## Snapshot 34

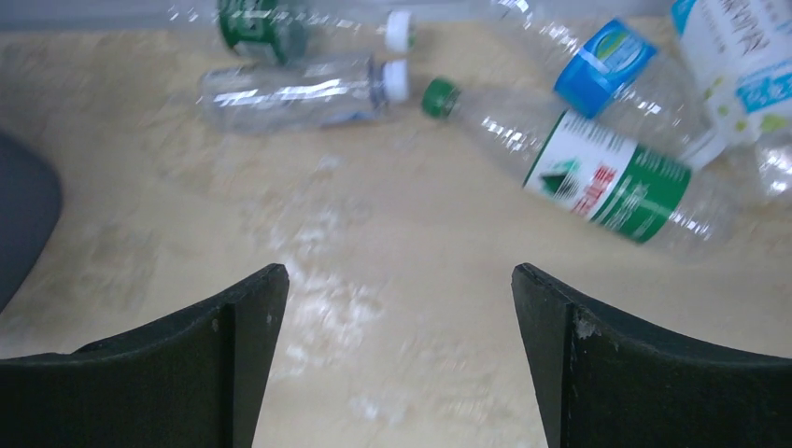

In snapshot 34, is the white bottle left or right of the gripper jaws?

right

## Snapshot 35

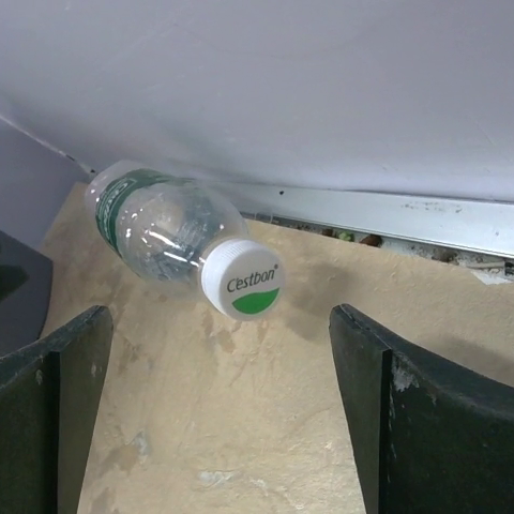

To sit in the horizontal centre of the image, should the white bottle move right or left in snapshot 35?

right

